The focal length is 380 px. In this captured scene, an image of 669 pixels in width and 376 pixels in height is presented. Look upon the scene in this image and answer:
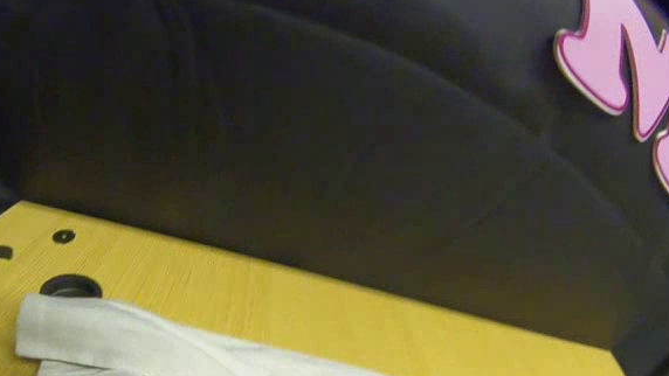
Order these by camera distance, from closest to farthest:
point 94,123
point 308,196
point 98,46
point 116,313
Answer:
point 116,313 < point 98,46 < point 94,123 < point 308,196

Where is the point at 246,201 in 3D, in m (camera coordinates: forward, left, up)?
(0.330, 0.079, -0.013)

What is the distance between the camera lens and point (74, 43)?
0.213 m

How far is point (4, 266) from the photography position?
22.1 cm

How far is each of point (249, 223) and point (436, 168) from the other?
0.596 ft

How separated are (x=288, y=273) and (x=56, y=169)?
0.882 feet

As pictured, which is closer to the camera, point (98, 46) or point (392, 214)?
point (98, 46)

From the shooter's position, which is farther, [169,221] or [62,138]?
[169,221]

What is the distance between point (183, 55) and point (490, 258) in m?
0.363

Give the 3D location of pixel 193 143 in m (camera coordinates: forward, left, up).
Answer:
(0.286, 0.110, 0.044)

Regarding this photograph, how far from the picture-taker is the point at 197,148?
0.290 metres

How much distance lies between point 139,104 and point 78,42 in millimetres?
76

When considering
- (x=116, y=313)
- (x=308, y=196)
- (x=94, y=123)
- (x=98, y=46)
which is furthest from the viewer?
(x=308, y=196)

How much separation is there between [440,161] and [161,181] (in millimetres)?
243

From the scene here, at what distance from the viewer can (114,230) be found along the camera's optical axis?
1.111ft

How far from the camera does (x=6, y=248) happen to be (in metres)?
0.242

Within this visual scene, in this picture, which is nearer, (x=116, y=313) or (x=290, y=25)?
(x=116, y=313)

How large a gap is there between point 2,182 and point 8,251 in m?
0.101

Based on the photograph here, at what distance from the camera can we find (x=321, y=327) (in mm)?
324

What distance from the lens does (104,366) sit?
159 millimetres

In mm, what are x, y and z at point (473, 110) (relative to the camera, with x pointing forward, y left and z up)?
(283, -115, 74)

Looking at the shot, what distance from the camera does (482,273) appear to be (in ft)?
1.325

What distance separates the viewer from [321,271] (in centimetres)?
39.3
